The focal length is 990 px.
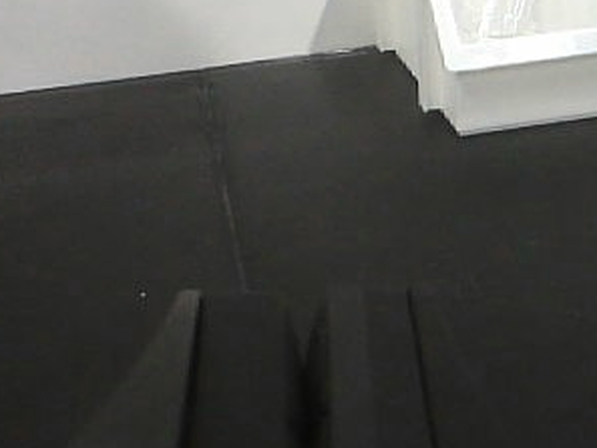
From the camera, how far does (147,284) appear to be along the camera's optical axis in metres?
0.510

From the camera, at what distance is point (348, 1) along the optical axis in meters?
0.800

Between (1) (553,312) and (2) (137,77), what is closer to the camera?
(1) (553,312)

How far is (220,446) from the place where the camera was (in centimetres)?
9.0

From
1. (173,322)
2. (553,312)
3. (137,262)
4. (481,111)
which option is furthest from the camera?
(481,111)

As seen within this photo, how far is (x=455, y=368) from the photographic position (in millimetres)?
101

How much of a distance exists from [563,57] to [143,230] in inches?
10.60

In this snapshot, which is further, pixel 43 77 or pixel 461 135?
pixel 43 77

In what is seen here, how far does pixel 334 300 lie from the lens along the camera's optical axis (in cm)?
10.9

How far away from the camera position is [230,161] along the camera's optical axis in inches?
24.97

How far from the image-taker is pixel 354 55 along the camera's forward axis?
0.804m

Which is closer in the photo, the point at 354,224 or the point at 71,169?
the point at 354,224

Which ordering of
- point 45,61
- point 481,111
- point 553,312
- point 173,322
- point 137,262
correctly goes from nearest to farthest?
point 173,322, point 553,312, point 137,262, point 481,111, point 45,61

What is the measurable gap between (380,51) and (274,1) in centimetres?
9.6

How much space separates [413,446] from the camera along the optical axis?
3.45 inches

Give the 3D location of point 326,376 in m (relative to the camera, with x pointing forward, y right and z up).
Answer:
(0.099, 0.003, -0.015)

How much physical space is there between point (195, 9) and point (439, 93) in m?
0.236

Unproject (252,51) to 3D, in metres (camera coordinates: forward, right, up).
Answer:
(0.808, -0.038, 0.142)

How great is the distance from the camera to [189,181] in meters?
0.615

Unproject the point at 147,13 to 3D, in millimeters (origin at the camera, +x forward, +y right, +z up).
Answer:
(780, -121, 168)

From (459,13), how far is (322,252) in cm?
31.0

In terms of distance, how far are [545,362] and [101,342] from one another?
0.199 m
